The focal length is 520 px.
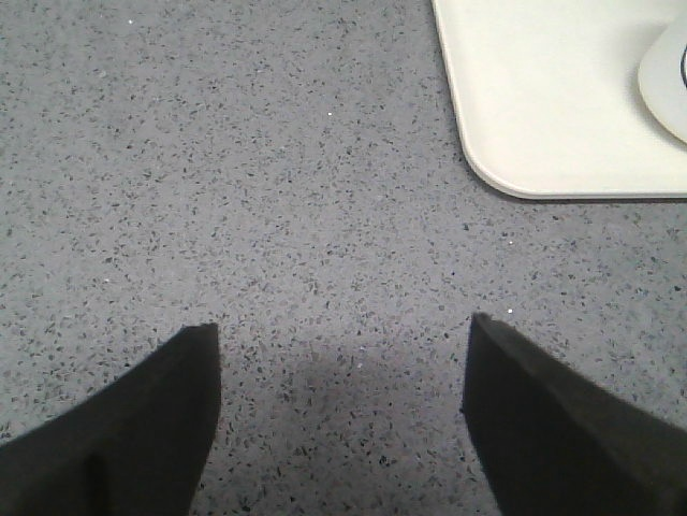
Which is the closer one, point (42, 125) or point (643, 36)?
point (42, 125)

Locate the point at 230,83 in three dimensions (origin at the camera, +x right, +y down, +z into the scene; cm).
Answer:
(-6.5, -8.6, 30.1)

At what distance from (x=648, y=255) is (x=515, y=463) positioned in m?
0.224

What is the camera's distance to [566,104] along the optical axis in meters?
0.317

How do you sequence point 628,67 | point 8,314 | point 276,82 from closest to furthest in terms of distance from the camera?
point 8,314, point 276,82, point 628,67

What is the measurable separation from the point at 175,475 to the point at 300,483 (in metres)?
0.132

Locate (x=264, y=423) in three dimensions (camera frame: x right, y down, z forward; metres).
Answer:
(-0.033, 0.077, 0.217)

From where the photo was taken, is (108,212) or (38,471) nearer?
(38,471)

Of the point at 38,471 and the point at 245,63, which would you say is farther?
the point at 245,63

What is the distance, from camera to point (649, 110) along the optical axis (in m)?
0.323

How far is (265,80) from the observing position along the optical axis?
304 mm

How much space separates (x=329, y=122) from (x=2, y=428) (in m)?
0.206

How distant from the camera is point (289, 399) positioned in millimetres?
222

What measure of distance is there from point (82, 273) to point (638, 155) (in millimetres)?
300

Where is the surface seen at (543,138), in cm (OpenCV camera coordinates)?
(11.4, -5.5, 30.3)

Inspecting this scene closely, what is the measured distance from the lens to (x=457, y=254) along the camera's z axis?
263 millimetres

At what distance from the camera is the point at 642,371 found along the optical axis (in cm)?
24.4

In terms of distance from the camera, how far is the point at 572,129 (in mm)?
308

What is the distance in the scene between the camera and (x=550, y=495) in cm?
8.1

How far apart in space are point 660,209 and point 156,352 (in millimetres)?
283

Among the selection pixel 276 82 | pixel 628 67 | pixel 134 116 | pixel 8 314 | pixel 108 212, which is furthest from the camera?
pixel 628 67

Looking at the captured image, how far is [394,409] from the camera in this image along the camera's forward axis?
225mm

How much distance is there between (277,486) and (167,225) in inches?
5.04
